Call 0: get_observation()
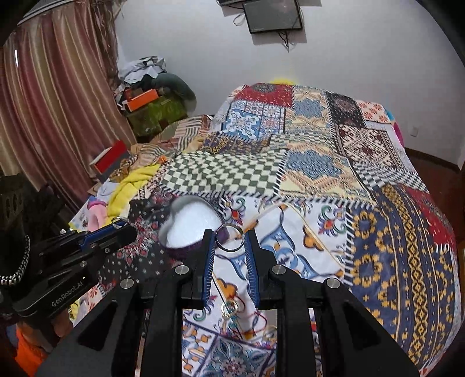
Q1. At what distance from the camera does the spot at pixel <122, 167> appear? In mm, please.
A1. 841

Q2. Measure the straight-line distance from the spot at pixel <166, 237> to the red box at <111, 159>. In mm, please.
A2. 1074

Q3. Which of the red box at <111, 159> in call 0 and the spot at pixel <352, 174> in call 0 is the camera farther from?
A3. red box at <111, 159> in call 0

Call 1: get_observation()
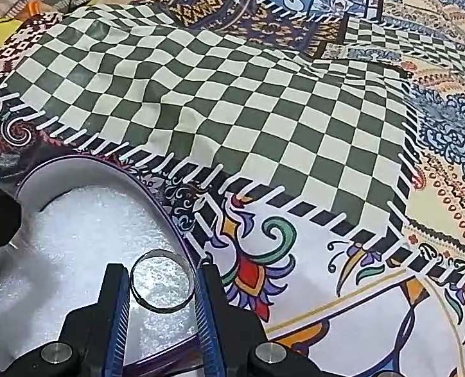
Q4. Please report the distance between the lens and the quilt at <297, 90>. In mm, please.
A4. 218

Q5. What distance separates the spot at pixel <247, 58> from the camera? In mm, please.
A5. 242

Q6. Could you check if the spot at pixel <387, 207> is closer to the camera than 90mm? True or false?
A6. false

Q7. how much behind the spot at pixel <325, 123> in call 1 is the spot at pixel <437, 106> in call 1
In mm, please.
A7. 65

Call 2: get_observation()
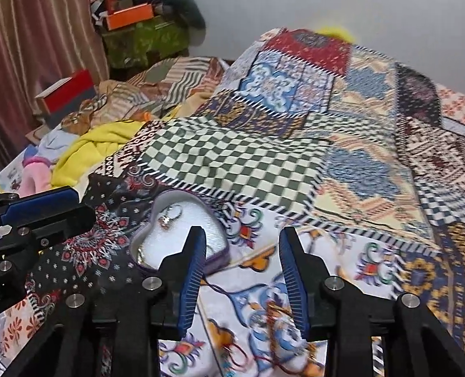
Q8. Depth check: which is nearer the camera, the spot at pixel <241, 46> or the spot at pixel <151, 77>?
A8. spot at pixel <151, 77>

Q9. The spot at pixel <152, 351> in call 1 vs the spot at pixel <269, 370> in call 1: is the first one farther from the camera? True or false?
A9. true

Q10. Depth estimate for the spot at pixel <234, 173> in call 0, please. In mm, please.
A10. 322

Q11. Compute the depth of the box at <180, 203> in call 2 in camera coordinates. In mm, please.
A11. 287

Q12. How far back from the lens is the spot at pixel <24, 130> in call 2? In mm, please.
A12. 1229

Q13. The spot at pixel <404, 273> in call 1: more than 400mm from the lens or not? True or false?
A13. false

